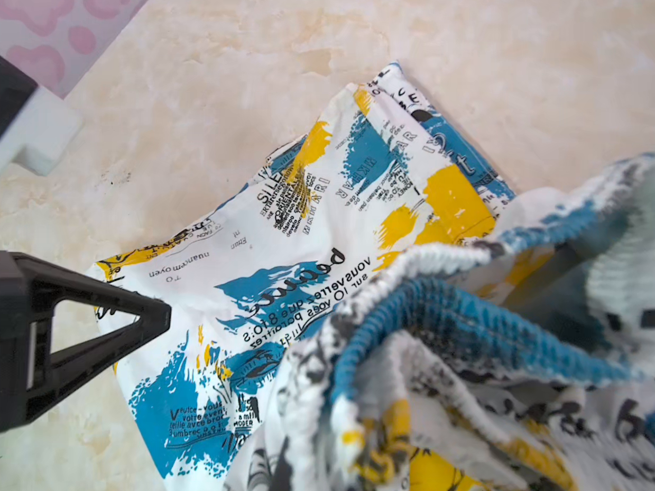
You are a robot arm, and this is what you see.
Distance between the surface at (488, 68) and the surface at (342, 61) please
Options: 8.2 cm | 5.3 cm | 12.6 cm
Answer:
12.6 cm
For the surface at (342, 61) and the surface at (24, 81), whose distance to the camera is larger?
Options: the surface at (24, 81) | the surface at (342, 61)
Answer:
the surface at (342, 61)
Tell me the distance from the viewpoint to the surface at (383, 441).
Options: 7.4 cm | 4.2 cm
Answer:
7.4 cm
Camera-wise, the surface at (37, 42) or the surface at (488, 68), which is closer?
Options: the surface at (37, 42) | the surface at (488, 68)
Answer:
the surface at (488, 68)
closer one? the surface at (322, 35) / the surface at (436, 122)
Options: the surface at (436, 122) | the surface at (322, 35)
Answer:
the surface at (436, 122)
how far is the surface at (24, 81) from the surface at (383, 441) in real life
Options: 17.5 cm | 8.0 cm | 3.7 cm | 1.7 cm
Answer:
17.5 cm
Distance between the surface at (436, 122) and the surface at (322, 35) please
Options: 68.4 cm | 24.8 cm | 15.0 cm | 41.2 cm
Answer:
15.0 cm
